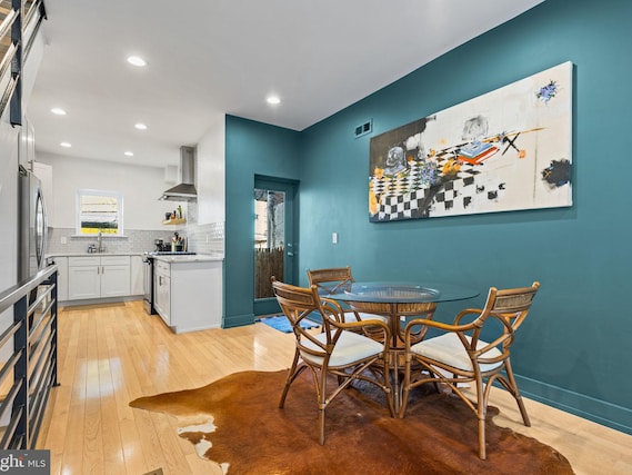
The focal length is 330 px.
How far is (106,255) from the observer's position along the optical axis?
6085 mm

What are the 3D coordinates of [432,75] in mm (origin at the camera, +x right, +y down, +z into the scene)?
(1114, -1541, 3044)

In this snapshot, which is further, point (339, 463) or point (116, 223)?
point (116, 223)

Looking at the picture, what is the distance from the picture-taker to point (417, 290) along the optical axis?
230 centimetres

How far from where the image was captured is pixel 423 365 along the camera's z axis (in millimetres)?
2005

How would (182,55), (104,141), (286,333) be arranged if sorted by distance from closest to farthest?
(182,55)
(286,333)
(104,141)

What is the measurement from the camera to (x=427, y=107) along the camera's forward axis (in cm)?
308

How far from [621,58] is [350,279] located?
97.7 inches

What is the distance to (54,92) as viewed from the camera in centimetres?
388

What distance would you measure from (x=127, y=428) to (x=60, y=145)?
18.6 ft

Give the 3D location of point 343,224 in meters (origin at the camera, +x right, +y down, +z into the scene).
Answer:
(0.36, -0.17, 4.14)

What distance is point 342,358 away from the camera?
1932mm

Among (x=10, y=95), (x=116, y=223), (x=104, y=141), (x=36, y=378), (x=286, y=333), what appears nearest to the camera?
(x=10, y=95)

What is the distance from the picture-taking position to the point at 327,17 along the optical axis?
250 centimetres

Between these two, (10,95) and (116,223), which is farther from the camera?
(116,223)

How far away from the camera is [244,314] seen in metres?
4.48

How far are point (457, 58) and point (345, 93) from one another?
1.31 meters

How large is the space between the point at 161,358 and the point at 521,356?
3141 mm

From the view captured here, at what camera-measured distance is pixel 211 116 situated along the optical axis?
4.46 metres

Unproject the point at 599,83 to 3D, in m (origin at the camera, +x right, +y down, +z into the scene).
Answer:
(1.82, -0.98, 2.01)

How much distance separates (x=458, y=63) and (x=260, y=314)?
3.97 meters

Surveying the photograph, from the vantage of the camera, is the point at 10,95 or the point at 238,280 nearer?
the point at 10,95

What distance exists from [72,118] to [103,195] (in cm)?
251
